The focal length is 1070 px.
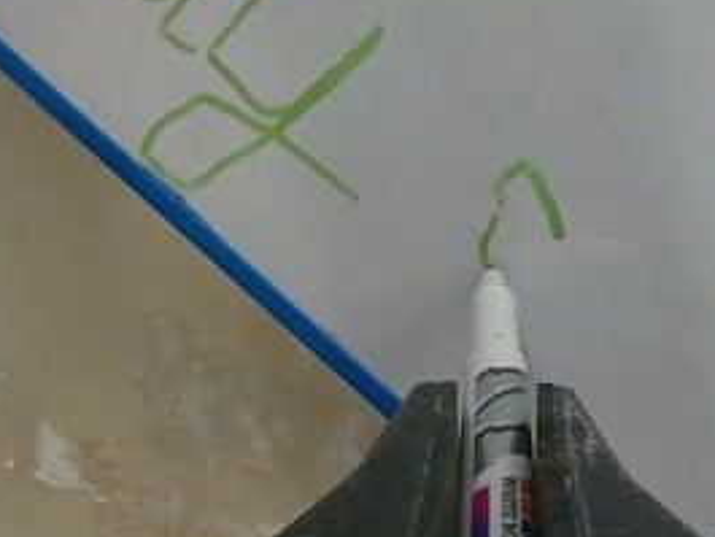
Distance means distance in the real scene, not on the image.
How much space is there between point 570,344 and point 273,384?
214 millimetres

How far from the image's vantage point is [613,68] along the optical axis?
18.2cm

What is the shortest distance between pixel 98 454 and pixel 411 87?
236 mm

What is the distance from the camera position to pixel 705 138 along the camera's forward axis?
17.9 centimetres

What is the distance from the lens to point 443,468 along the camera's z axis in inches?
4.33

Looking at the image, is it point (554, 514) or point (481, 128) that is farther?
point (481, 128)

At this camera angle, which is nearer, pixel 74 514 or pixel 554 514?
pixel 554 514

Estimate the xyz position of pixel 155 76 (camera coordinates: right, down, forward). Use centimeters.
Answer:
(-4.1, -4.0, 23.0)

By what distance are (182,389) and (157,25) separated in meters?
0.20

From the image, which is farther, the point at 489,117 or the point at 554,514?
the point at 489,117

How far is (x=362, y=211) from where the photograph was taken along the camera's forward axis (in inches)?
8.59

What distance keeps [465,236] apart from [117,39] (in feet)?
0.28

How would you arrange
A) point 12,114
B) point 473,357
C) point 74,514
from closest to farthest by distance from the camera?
point 473,357
point 74,514
point 12,114

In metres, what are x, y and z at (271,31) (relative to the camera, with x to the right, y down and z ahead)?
(-0.016, -0.046, 0.213)

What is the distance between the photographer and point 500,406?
142 mm

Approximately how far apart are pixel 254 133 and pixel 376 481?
13.1 centimetres

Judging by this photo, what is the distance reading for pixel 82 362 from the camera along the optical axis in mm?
399

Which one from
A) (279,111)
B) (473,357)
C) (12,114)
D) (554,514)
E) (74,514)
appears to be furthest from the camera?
(12,114)

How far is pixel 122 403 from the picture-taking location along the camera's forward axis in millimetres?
397

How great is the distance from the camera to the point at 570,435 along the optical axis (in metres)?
0.12

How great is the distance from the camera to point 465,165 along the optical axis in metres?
0.20

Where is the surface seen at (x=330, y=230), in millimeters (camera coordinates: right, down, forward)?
(-5, -8, 223)

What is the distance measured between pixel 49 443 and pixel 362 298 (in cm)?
20.5
